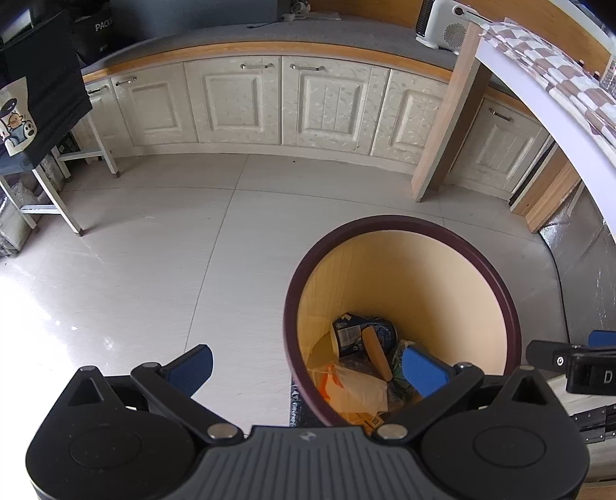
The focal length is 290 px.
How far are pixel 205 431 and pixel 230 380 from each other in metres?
0.683

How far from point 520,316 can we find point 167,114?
1.520 metres

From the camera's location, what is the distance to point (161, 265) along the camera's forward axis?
0.826 meters

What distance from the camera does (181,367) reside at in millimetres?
108

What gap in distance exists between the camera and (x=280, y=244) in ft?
2.894

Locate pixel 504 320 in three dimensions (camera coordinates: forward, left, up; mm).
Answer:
(257, -213, -42)

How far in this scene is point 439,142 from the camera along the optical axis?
30.67 inches

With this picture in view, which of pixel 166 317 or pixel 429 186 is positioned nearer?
pixel 166 317

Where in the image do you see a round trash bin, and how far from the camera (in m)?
[501,285], 0.266 m

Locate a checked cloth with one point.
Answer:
(558, 77)

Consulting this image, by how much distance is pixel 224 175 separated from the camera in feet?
3.333

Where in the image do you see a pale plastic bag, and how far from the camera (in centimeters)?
(358,387), 37.1 centimeters

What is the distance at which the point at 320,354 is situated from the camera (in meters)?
0.464

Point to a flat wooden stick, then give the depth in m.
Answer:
(377, 352), 0.424 m

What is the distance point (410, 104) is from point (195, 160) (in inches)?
33.79

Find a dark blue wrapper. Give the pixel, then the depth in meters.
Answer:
(352, 333), 0.445 meters

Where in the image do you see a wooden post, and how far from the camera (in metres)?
(443, 135), 0.747 metres

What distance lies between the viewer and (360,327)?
446mm

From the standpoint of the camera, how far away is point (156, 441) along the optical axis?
0.052m

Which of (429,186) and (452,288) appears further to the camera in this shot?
(429,186)

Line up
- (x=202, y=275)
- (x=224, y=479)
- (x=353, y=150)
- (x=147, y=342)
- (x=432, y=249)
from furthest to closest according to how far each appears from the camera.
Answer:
1. (x=353, y=150)
2. (x=202, y=275)
3. (x=147, y=342)
4. (x=432, y=249)
5. (x=224, y=479)

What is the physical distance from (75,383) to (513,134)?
124.2 centimetres

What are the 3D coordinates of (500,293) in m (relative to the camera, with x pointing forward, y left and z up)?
(0.266, -0.211, -0.013)
